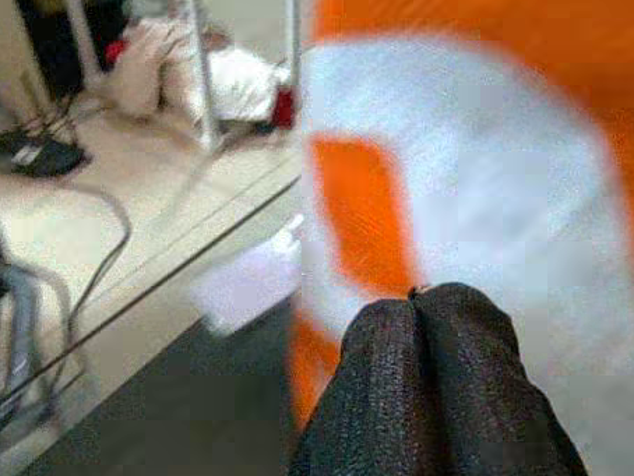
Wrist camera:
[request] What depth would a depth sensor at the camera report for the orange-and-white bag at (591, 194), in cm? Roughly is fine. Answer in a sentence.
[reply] The orange-and-white bag at (591, 194) is at a depth of 11 centimeters.
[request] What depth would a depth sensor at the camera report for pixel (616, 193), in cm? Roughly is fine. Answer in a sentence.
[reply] Pixel (616, 193) is at a depth of 11 centimeters.
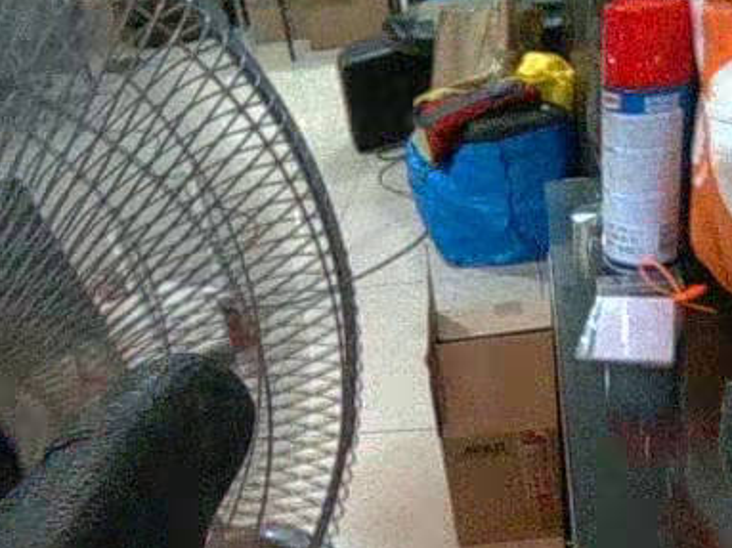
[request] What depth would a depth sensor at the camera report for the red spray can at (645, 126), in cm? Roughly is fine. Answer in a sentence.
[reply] The red spray can at (645, 126) is at a depth of 51 centimeters.
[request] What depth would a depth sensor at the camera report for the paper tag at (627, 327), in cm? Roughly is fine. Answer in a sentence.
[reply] The paper tag at (627, 327) is at a depth of 52 centimeters.
